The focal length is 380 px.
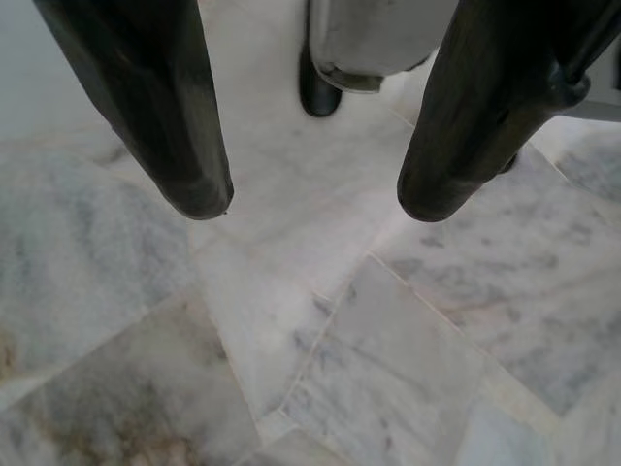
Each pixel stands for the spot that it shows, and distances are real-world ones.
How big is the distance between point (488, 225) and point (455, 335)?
7.92 inches

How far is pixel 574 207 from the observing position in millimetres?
648

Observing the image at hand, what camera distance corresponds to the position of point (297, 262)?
639 millimetres

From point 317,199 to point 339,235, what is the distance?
0.229 feet

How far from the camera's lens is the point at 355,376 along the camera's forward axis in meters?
0.671

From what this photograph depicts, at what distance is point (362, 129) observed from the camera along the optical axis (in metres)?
0.612

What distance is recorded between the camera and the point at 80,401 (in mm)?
647

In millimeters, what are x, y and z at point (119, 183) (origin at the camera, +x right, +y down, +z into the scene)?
(-313, -79, 608)

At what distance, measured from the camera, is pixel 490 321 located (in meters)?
0.671

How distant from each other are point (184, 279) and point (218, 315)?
8.3cm

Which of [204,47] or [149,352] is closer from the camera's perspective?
[204,47]

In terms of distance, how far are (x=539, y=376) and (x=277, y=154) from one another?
0.616 metres

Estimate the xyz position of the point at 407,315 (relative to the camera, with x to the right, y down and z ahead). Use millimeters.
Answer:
(163, 143, 661)

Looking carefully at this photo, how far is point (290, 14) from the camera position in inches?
22.75

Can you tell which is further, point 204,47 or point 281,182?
point 281,182

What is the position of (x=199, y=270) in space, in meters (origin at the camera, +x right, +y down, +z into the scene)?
(-0.190, 0.063, 0.632)

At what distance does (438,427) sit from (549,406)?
0.214 metres

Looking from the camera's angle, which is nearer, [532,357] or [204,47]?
[204,47]

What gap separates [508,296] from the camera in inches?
26.22

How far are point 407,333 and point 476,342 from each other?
129mm

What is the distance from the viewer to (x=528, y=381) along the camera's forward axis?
690 mm
